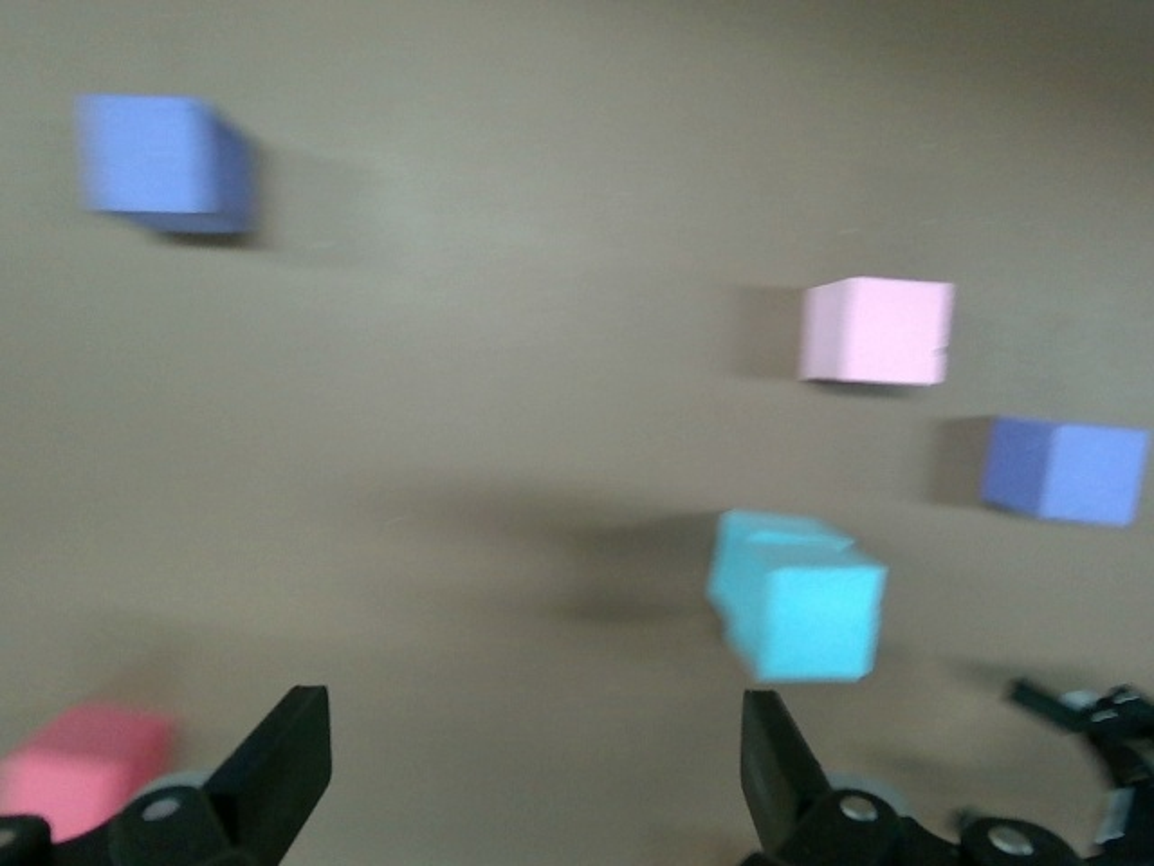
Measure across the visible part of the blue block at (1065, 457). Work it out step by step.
Physical span ≈ 6.1 cm
Endpoints: (1059, 520), (1069, 422)
Apparent span = √((1069 − 1059)² + (520 − 422)²) = 99 px
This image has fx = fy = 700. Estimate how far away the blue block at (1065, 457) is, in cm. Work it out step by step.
Distance from the camera = focal length × physical span ÷ apparent span = 700 × 6.1 ÷ 99 = 43.1 cm
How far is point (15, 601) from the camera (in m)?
0.448
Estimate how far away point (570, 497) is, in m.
0.465
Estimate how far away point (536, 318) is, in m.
0.449
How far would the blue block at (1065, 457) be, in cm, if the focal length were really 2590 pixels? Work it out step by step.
Distance from the camera = focal length × physical span ÷ apparent span = 2590 × 6.1 ÷ 99 = 159.6 cm
